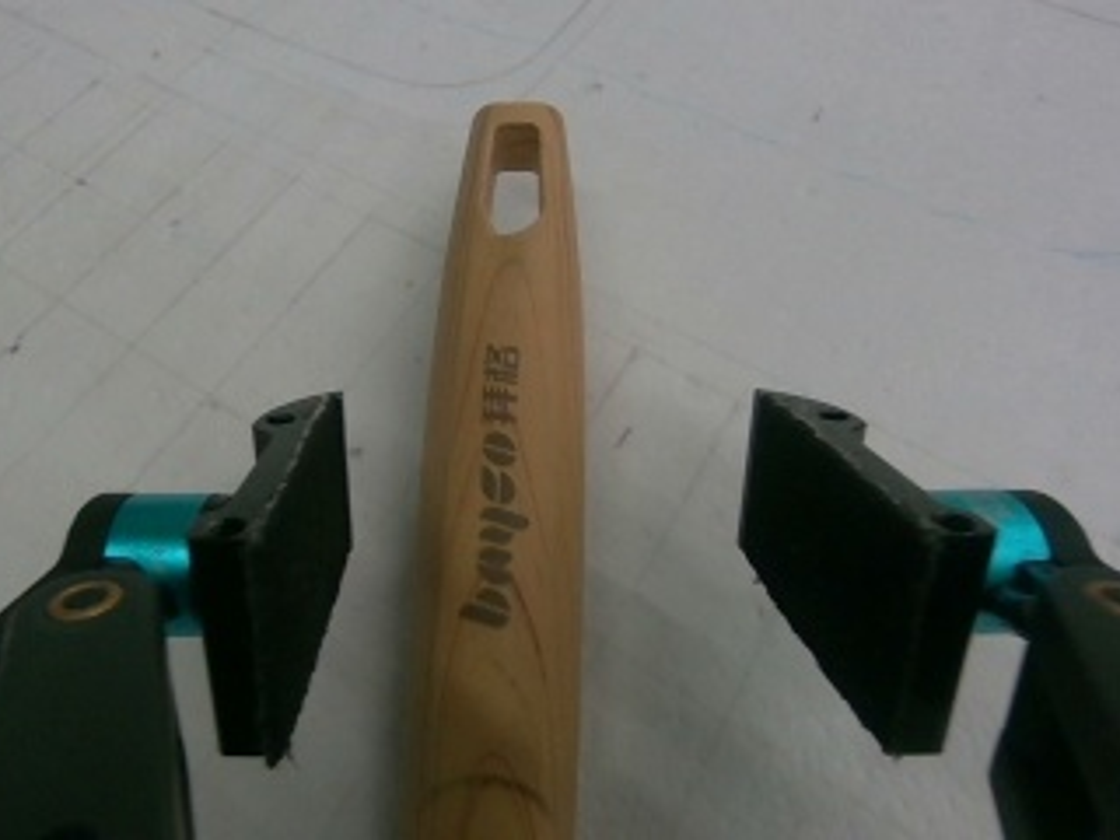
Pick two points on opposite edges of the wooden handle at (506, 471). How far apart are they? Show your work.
True size ≈ 2.2 cm
Edge pixels: (426, 468), (584, 474)
Size in pixels = √((584 − 426)² + (474 − 468)²) = 158 px
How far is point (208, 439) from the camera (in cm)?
13.0
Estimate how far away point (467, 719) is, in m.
0.09
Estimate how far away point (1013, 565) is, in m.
0.07
